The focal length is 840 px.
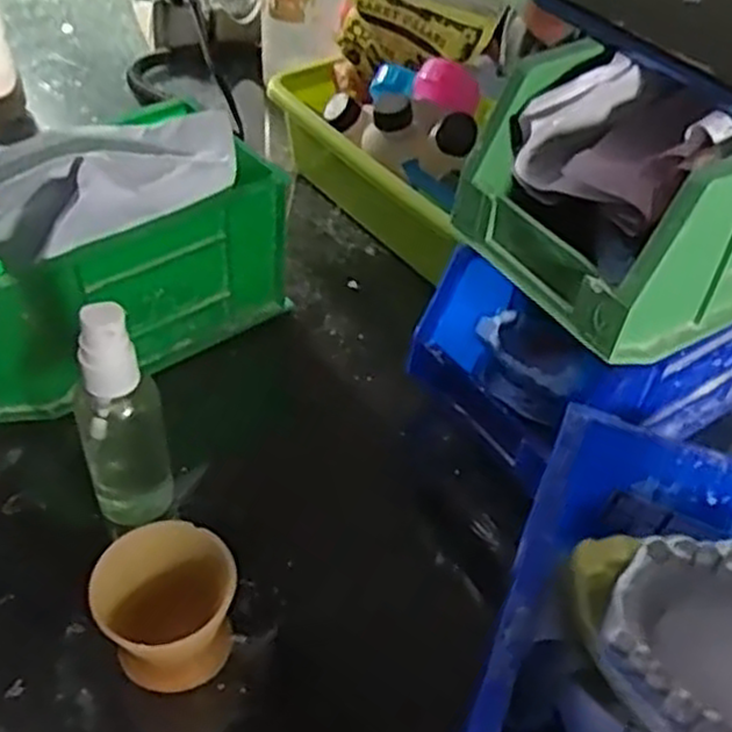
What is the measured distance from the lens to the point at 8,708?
31.4 centimetres

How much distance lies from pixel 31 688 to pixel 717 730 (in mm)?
244

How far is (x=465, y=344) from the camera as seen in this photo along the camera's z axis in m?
0.412

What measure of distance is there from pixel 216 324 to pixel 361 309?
0.085 metres

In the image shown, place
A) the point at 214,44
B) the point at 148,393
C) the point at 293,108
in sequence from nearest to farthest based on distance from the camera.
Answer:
the point at 148,393
the point at 293,108
the point at 214,44

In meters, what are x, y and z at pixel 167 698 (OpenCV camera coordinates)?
(-0.077, 0.130, 0.322)

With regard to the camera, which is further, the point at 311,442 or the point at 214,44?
the point at 214,44

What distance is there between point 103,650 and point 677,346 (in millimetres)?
263

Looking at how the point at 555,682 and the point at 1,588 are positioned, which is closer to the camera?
the point at 555,682

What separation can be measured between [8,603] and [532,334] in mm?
267

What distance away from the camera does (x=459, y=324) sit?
403 millimetres

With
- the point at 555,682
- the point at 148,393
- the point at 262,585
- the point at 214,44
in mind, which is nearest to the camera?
the point at 555,682

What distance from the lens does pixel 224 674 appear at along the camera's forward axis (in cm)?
32.9

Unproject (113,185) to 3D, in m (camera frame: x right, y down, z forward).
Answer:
(-0.105, -0.075, 0.351)

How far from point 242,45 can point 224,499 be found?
0.416 metres

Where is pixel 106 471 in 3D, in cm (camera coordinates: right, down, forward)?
(-11.3, 4.6, 36.3)

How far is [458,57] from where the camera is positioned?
1.700 feet

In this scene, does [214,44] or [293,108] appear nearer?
[293,108]

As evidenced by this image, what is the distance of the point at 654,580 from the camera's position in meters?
0.270

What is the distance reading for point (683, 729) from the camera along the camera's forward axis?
0.826 ft

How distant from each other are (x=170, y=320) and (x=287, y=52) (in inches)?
11.52

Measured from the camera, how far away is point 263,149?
66.6 cm

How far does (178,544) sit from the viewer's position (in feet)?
1.046
